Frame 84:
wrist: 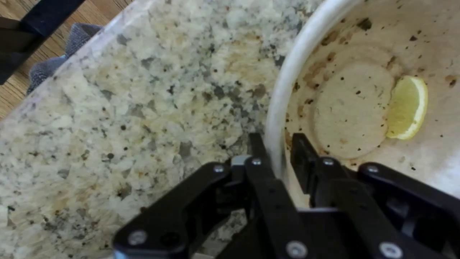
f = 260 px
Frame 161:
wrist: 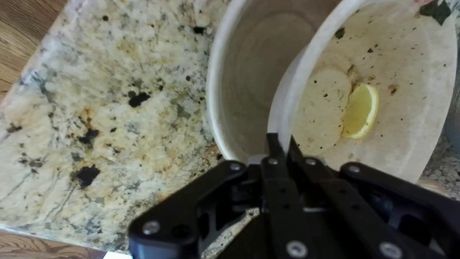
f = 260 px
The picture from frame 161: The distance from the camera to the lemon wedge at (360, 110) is 248 millimetres.
